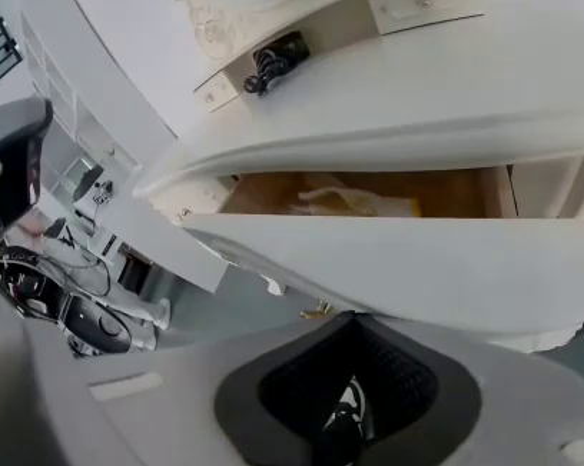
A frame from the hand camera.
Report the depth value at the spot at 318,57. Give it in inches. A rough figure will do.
13 in.

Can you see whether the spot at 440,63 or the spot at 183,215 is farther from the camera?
The spot at 183,215.

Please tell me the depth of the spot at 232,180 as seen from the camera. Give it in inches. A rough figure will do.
12 in.

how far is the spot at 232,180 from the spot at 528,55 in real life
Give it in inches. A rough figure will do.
14 in.

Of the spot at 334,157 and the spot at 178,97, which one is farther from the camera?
The spot at 178,97.

